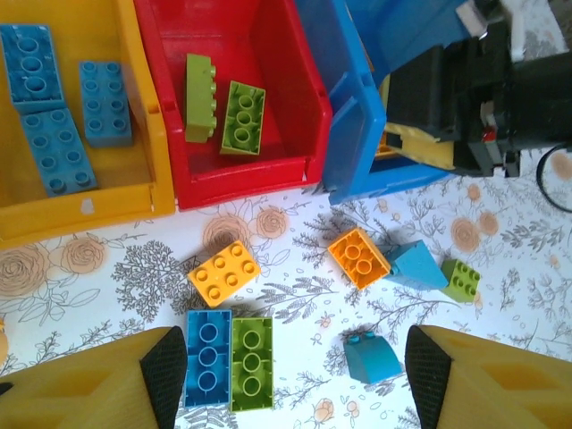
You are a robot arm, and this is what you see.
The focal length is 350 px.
Suppose a robot must pull the light green lego at column 463, row 279, not push it, so it lines up with the image centre. Which side of the light green lego at column 463, row 279 should the gripper hold, left or right?

left

With y measured upward from the image's bottom edge, is the y of the green brick at column 253, row 393 less than the y of the light green lego at column 463, row 279?

yes

Which way would a fan aimed from the green brick at column 253, row 393 at the light green lego at column 463, row 279 push the air, right or left as seen by the camera?

right

